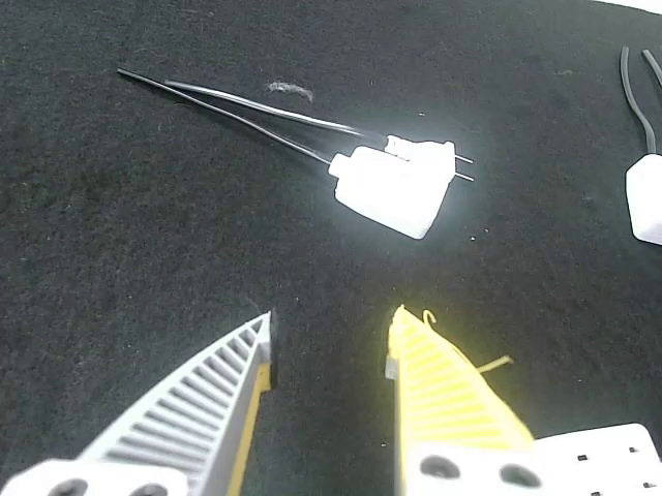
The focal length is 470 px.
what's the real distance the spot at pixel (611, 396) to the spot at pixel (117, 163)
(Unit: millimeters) 247 mm
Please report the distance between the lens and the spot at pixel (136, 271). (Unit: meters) 0.199 m
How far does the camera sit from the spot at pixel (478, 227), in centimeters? 24.0 cm
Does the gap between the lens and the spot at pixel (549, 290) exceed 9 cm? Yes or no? yes
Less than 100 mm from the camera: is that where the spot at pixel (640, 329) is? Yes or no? no
